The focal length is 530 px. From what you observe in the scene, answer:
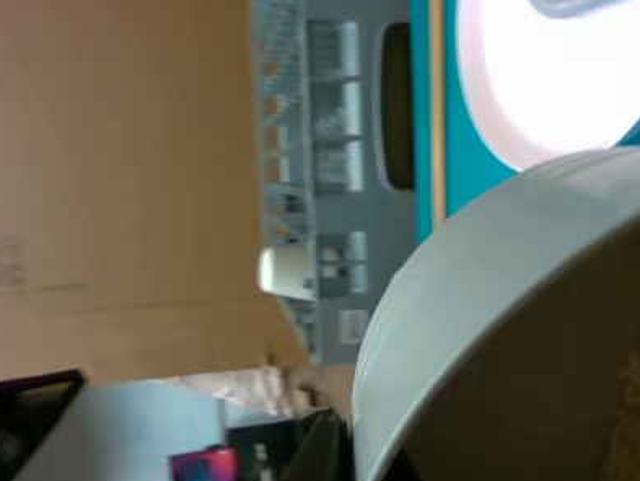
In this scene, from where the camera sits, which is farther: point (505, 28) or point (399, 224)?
point (399, 224)

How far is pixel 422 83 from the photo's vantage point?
17.40 inches

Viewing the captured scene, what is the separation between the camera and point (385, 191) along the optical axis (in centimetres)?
49.2

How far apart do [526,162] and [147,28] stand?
34.14 inches

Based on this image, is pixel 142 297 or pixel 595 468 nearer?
pixel 595 468

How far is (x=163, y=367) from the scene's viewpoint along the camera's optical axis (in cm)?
104.6

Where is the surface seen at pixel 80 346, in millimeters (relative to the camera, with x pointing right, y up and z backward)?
(-450, -200, -1018)

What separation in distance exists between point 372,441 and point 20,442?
1.299 ft

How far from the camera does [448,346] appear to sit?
6.6 centimetres

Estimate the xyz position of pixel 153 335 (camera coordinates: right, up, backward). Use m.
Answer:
(-0.318, -0.183, -1.035)

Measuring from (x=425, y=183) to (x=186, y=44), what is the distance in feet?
2.290

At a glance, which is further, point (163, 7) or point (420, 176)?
point (163, 7)

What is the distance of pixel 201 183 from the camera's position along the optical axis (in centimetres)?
101.4

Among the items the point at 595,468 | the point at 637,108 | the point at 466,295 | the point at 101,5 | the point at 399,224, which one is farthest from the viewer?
the point at 101,5

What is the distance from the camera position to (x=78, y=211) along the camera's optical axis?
987mm

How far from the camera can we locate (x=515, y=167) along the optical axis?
294mm

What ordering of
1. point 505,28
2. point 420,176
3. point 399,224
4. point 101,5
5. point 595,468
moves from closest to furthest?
point 595,468 → point 505,28 → point 420,176 → point 399,224 → point 101,5

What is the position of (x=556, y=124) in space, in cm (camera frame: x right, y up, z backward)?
(12.8, 6.2, -27.9)

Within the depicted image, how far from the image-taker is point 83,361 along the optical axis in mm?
1028

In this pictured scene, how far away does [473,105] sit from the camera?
1.088 feet

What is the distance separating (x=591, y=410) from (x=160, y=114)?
0.974 m

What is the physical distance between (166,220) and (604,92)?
0.879 metres

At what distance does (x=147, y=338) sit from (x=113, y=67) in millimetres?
502
